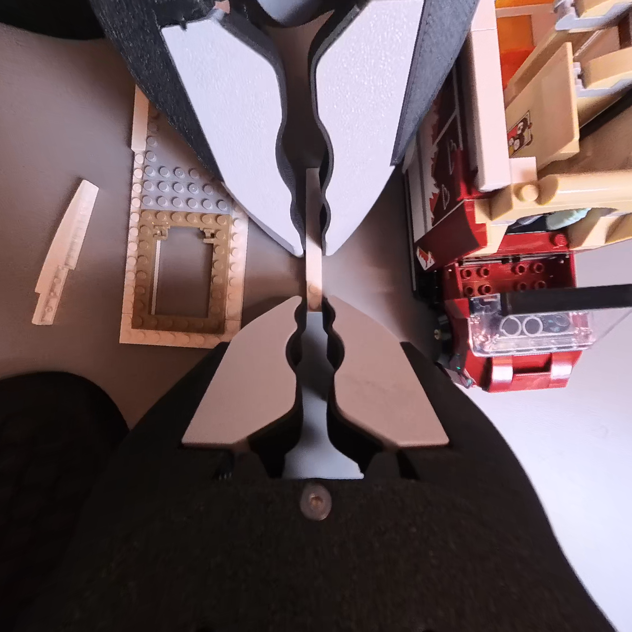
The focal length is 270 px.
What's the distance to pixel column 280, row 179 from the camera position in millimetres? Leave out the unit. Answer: 99
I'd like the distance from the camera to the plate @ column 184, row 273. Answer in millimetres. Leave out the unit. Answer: 147
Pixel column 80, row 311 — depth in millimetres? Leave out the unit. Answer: 147
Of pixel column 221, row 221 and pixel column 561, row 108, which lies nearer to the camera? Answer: pixel column 561, row 108
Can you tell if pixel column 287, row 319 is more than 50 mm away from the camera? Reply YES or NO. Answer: YES.
